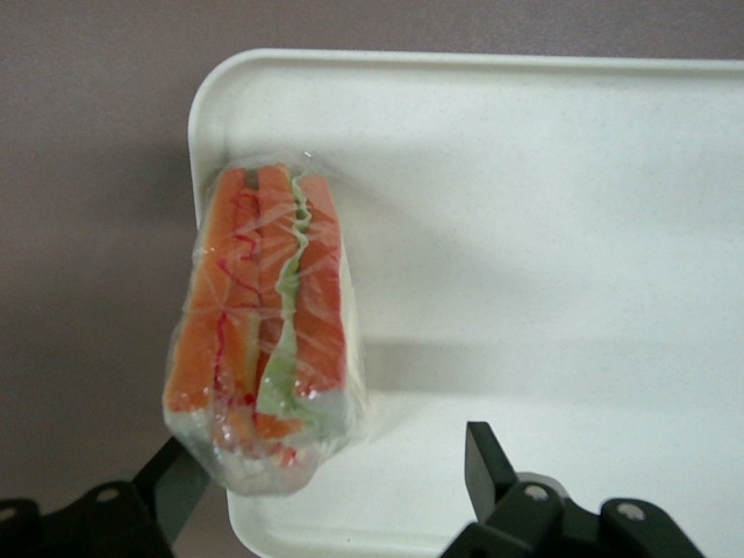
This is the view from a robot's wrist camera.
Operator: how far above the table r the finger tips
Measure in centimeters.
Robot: 6.3 centimetres
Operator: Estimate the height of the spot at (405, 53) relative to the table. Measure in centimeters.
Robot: 0.0 centimetres
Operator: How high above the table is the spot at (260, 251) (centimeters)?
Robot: 5.8 centimetres
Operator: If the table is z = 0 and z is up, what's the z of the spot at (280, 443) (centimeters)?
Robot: 10.0 centimetres
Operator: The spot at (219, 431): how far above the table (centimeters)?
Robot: 10.5 centimetres
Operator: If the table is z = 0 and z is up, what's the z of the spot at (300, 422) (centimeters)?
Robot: 9.7 centimetres
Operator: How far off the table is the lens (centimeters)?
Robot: 19.8 centimetres
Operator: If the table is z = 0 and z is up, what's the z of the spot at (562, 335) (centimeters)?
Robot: 0.0 centimetres
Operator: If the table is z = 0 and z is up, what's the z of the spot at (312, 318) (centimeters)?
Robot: 7.7 centimetres
